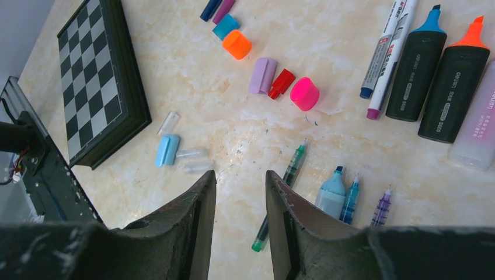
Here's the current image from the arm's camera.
Input: Are my finger tips less than 0.1 metres off from the white marker at <399, 37>?
A: No
B: Yes
Output: A
Input: left or right for the chessboard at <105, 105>
A: left
B: right
Output: A
Input: Lateral offset direction of the pen at <296, 161> relative to the TCP: left or right?
A: left
B: right
Output: B
